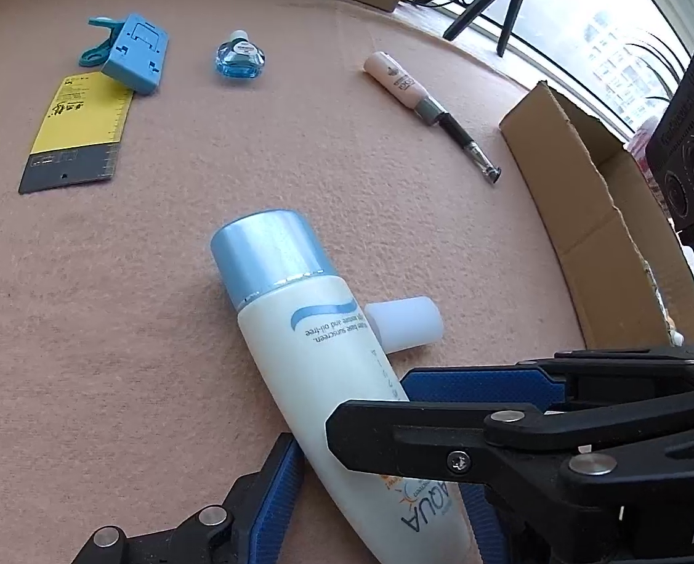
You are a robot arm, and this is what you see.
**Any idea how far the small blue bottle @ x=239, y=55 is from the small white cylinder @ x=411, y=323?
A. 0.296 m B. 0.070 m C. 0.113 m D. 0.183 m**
D.

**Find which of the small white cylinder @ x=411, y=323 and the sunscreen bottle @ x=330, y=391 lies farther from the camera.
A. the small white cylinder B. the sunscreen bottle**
A.

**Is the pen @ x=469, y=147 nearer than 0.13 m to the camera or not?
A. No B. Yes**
A.

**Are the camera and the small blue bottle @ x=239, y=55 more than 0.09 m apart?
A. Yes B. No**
A.

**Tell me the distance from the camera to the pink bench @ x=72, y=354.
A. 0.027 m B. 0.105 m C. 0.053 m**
B.

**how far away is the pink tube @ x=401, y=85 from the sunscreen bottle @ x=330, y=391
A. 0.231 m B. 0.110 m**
A.

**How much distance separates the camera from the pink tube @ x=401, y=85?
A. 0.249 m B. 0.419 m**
A.

